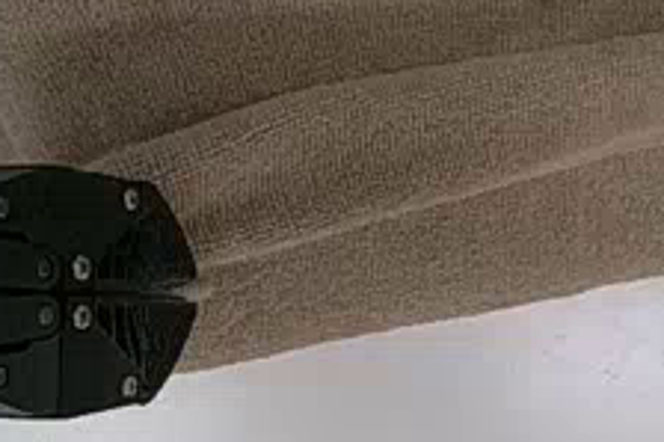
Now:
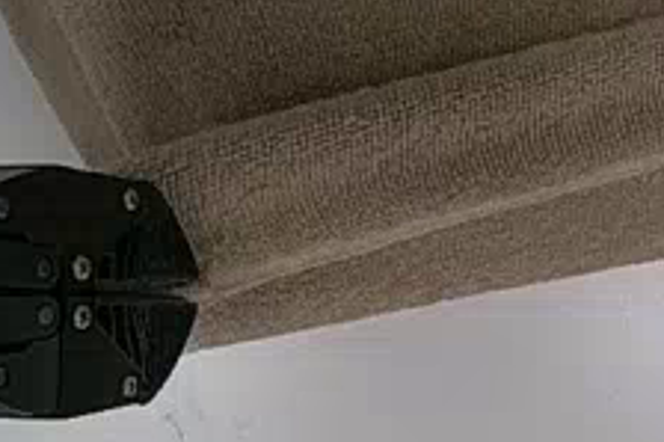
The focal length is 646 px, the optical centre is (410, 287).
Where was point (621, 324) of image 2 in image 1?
[509, 366]
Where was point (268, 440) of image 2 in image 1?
out of view
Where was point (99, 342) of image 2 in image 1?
on the gripper
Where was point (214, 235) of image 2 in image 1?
hidden
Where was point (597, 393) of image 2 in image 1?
[495, 437]
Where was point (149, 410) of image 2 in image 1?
out of view
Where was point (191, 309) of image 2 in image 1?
on the gripper
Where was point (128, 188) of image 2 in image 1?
on the gripper
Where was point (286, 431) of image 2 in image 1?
out of view
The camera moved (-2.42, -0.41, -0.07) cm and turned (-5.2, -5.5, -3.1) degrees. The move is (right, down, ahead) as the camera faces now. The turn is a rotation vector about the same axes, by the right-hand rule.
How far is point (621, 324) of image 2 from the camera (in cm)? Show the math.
Same point in image 1: (509, 366)
Lens distortion: small
With the camera's turn undone = (509, 366) rotated by (5.2, 5.5, 3.1) degrees = (570, 315)
Parallax in x = 570 − 621 = -51 px
Pixels from centre = 570 − 410 = 160 px
Depth = (focal length × move right − pixels from centre × move ahead) ÷ parallax = (646 × (-2.42) − 160 × (-0.07)) ÷ (-51) = (-1563.32 − (-11.2)) ÷ (-51) = -1552.12 ÷ (-51) = 30.4 cm
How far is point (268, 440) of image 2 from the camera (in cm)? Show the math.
Same point in image 1: out of view, so can't triangulate
Estimated depth ≈ 31.2 cm
